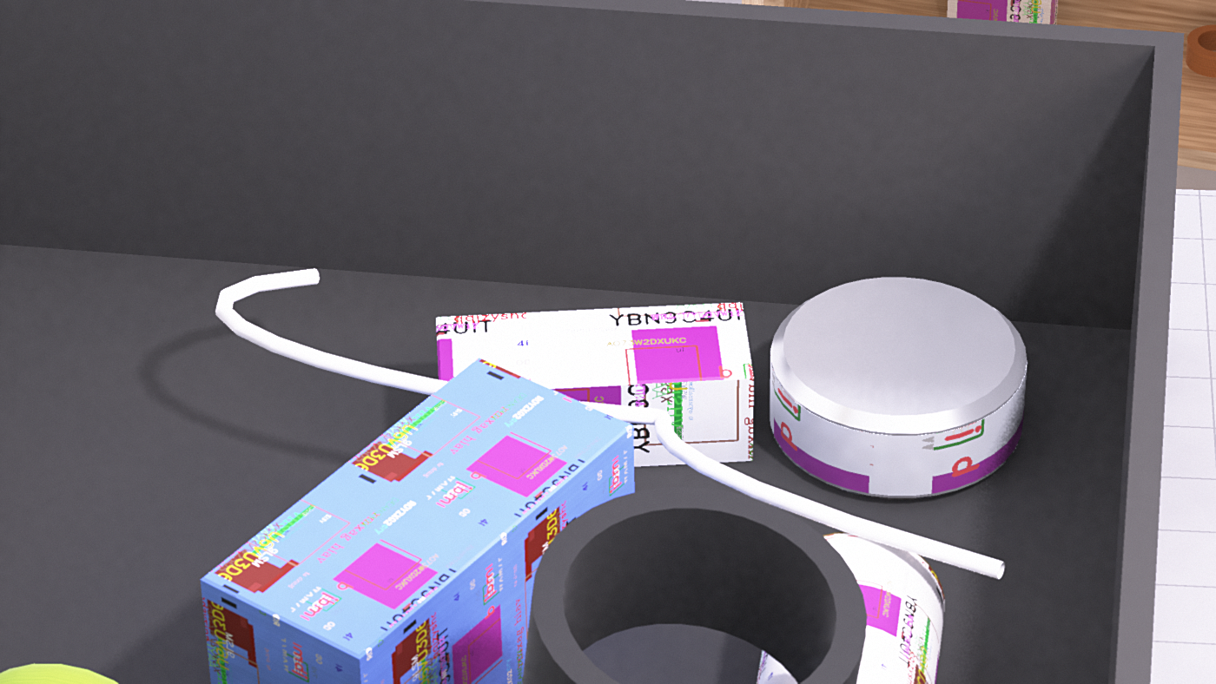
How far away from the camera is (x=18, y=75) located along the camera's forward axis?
133.7 centimetres

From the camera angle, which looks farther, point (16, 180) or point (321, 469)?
point (16, 180)

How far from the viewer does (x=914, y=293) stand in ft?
4.239

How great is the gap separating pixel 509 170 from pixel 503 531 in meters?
0.224

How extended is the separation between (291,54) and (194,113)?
0.150 feet

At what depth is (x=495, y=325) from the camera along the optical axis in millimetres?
1279

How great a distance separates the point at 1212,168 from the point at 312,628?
1925 millimetres

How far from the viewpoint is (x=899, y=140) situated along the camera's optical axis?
129.9 cm

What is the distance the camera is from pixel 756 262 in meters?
1.339

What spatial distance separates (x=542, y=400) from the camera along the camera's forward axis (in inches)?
46.87

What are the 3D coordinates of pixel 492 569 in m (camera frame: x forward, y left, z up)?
(1.141, 0.034, -0.068)

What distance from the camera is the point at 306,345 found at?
1.332 metres

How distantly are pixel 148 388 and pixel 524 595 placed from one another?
21.0cm

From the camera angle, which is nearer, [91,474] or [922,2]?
[91,474]

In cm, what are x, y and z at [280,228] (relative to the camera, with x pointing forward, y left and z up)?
(136.1, 11.7, 4.0)

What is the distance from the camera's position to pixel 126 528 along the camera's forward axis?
4.112 feet

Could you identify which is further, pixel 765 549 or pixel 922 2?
pixel 922 2
